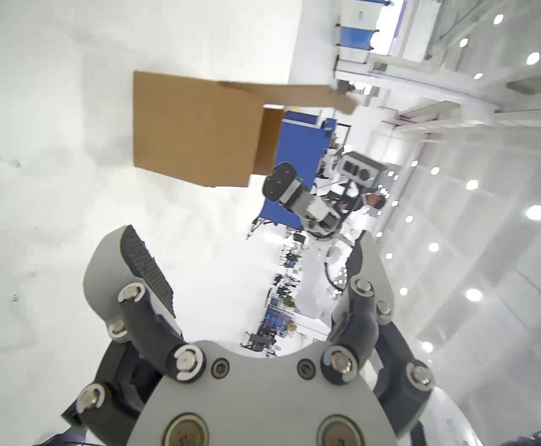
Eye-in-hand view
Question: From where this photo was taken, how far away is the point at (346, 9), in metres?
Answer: 3.500 metres

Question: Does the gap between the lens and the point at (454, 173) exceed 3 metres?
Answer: yep

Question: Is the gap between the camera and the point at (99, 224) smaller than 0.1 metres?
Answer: nope

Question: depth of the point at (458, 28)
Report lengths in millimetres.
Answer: 3709 millimetres

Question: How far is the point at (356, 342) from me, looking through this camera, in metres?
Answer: 0.066 metres

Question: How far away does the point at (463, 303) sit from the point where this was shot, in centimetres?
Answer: 385.2 centimetres

